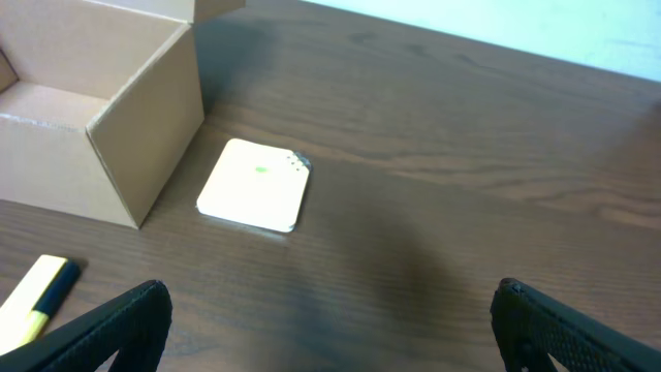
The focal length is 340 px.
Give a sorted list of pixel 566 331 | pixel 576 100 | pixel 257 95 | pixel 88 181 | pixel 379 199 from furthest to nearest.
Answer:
pixel 576 100 → pixel 257 95 → pixel 379 199 → pixel 88 181 → pixel 566 331

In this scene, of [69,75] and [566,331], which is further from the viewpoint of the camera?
[69,75]

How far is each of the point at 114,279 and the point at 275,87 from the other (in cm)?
25.4

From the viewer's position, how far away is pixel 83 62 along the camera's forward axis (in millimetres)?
302

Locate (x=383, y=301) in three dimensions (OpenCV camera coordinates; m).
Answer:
(0.041, 0.086, 0.247)

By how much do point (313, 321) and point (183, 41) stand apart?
0.228m

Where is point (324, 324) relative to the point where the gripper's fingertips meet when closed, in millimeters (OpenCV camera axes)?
(-2, 62, 135)

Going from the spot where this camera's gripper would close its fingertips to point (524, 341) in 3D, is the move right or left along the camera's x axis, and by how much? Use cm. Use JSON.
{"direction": "right", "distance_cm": 4.7}

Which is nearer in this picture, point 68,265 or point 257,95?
point 68,265

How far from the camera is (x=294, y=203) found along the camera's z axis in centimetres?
27.5

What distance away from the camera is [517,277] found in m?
0.276

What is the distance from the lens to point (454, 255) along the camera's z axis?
0.920 feet

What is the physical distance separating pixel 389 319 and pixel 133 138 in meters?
0.212

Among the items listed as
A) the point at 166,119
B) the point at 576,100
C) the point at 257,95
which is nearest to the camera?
the point at 166,119

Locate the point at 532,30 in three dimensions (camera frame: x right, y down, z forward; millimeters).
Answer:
(327, -246, 529)

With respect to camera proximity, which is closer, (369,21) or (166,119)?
(166,119)

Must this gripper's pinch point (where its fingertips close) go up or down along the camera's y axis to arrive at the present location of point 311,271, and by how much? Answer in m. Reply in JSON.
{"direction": "down", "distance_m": 0.030}

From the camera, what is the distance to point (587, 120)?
44.6 cm

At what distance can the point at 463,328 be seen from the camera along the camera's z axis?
0.243m

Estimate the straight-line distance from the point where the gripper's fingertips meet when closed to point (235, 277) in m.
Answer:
0.164

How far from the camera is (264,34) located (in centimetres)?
45.7

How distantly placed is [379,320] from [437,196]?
0.136 m

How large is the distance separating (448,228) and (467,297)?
0.203 feet

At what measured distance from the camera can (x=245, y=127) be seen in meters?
0.338

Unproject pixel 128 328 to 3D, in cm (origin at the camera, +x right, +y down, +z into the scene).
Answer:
(-4.6, 3.4, 7.8)

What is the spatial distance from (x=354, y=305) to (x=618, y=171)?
1.201ft

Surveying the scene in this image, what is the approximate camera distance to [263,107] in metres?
0.361
